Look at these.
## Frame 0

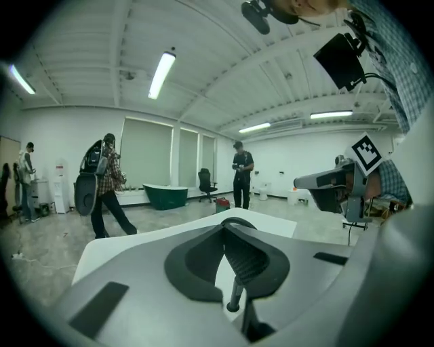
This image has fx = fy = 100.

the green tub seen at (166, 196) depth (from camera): 2.35 meters.
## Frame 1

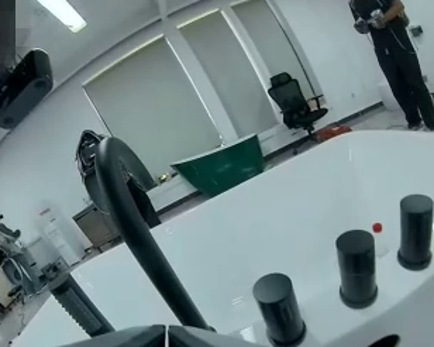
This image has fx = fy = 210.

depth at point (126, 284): 0.76 meters.
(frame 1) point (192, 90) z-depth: 3.28 meters.
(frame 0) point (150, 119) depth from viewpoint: 2.51 meters.
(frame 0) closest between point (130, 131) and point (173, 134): Point (130, 131).
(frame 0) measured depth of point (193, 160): 3.58 meters.
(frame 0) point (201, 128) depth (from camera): 3.69 meters.
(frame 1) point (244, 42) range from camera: 3.18 meters.
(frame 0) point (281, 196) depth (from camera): 3.67 meters.
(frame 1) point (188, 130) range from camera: 3.34 meters.
